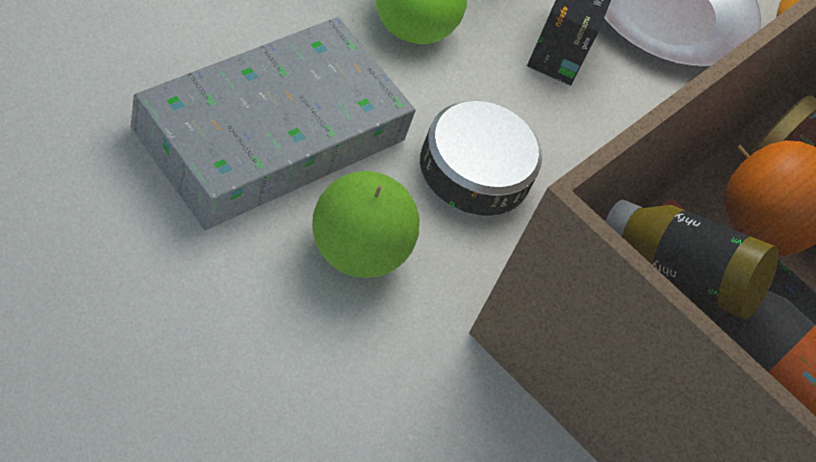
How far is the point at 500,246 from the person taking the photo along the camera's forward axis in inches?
36.76

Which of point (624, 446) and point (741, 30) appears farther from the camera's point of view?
point (741, 30)

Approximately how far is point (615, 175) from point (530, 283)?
8.5cm

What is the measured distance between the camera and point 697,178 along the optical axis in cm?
101.1

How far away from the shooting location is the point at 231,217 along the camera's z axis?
0.891 metres

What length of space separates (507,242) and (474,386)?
123 millimetres

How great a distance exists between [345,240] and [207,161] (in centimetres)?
11.0

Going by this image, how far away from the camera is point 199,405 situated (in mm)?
811

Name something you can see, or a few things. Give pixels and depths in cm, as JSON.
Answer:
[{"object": "box", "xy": [568, 38], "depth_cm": 100.2}, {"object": "bottle", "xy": [700, 255], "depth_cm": 76.0}]

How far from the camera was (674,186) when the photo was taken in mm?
1001

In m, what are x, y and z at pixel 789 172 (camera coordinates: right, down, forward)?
(0.247, -0.038, 0.848)

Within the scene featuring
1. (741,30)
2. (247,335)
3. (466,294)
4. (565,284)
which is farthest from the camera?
(741,30)

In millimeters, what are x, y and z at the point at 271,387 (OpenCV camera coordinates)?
(-86, 99, 829)

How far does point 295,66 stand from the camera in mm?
934

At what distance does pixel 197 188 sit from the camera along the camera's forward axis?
0.863 m

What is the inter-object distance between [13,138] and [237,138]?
0.152 meters

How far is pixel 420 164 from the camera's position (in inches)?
37.54
